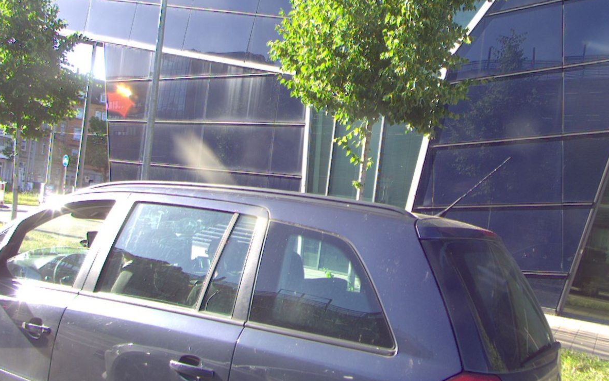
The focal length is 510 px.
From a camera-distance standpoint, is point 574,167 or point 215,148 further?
point 215,148

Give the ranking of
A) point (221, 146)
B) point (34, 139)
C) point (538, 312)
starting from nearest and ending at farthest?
point (538, 312) < point (34, 139) < point (221, 146)

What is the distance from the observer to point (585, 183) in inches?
392

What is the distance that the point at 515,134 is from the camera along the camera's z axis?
10.7 metres

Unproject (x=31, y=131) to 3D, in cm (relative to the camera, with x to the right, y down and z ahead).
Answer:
(-690, -143, 1317)

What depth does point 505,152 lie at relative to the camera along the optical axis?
35.4ft

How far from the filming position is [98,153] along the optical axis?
75.0 metres

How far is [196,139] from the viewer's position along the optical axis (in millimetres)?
15821

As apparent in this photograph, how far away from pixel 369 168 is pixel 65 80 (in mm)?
9284

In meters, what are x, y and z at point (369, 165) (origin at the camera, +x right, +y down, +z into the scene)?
(1.00, -0.36, 7.82)

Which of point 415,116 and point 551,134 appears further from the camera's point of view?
point 551,134

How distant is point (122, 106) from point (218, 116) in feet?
15.0

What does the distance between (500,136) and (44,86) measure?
10.6m

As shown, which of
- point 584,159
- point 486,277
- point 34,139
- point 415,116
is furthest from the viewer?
point 34,139

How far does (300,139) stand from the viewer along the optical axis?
45.0 ft

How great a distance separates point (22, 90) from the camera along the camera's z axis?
12110 mm

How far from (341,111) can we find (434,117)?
1272 millimetres

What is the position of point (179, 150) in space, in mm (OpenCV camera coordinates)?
(-3953, -1191, 16261)

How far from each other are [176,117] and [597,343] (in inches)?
513

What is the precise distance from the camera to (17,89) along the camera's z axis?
11811mm

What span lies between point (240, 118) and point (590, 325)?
1016 cm

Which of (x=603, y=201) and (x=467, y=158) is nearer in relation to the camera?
(x=603, y=201)

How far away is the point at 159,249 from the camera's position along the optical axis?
104 inches
